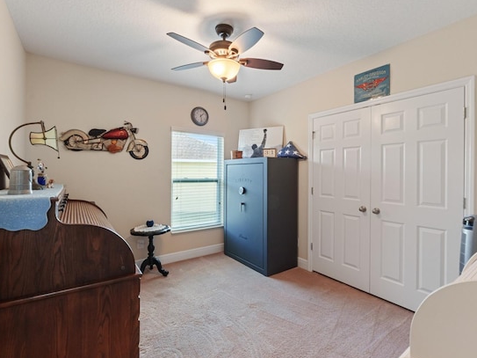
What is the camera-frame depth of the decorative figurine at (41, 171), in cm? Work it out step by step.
Edges: (41, 159), (41, 187)
True size across the view ≈ 18.6 cm
Size in the image = 187 - 159 = 28 px
Focal length ≈ 240 px
Distance from the camera = focal length * true size / size in the image = 240 * 18.6 / 28 = 159.4 cm
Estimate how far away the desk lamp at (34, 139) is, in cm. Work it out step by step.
Edges: (32, 121), (32, 189)
True size across the view ≈ 34.3 cm
Size in the image = 189 - 121 = 68 px
Distance from the camera = focal length * true size / size in the image = 240 * 34.3 / 68 = 121.1 cm
